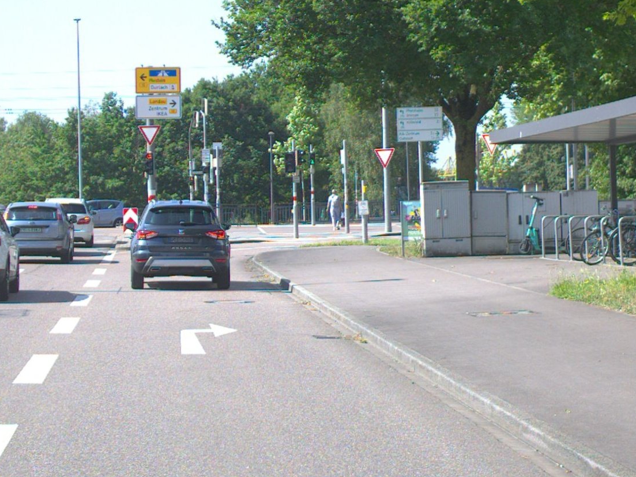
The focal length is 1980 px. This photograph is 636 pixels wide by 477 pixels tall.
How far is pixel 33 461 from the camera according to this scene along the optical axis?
11.7 meters

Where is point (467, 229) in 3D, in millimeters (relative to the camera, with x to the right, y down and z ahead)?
(3208, -200, 42578)

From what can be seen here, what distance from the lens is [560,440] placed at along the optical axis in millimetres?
12005

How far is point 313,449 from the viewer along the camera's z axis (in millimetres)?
12273

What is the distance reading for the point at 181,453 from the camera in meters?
12.1

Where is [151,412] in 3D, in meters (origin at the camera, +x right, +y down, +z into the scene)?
(-1.21, 1.26, 14.41)

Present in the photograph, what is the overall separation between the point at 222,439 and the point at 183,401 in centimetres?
255

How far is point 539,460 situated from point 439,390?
14.8 feet

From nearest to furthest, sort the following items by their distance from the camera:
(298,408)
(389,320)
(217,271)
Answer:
(298,408) → (389,320) → (217,271)

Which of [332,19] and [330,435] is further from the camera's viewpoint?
[332,19]

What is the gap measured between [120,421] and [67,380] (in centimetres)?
314

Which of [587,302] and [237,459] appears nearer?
[237,459]

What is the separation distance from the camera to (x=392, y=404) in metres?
15.1

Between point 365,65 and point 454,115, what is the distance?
235cm

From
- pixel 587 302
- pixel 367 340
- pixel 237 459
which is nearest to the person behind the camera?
pixel 237 459

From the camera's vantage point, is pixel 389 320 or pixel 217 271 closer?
pixel 389 320

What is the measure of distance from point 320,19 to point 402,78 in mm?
2930

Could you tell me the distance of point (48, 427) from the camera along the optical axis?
1329 cm

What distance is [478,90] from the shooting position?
4596 centimetres

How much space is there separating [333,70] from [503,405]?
32.0m

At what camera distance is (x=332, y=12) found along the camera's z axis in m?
44.8

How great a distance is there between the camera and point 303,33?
4434cm

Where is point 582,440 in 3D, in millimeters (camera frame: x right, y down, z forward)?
(1600, 1219, 12021)
